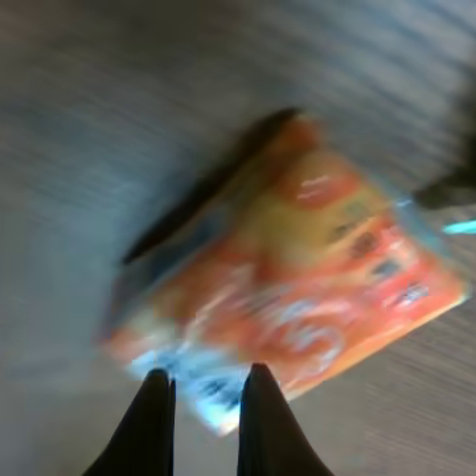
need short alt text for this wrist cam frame Blurry wrist-camera view of a shiny packet below dark gripper fingers
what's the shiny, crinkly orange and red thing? A plastic packet
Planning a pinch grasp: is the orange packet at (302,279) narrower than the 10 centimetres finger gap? Yes
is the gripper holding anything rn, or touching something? Not clearly holding anything; fingertips are at the packet's edge
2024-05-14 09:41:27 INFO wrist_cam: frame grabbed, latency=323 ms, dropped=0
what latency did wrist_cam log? 323 ms
